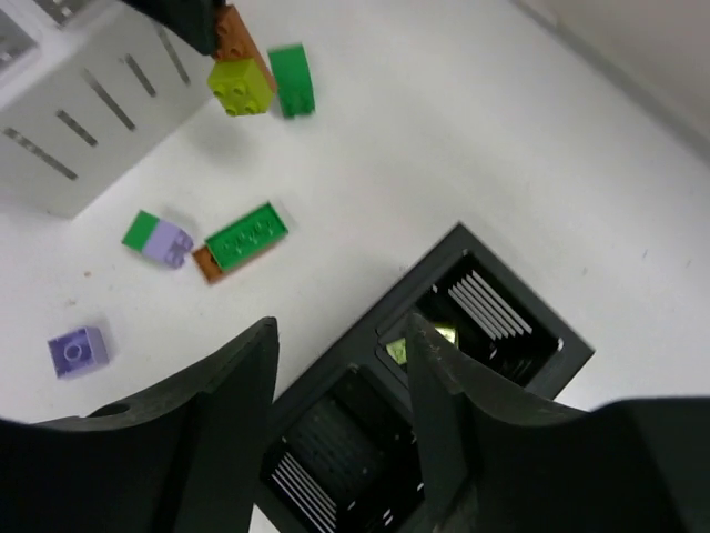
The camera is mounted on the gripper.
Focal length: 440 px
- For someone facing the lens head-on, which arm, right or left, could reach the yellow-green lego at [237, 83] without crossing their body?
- Right
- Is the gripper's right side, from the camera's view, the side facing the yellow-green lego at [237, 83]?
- No
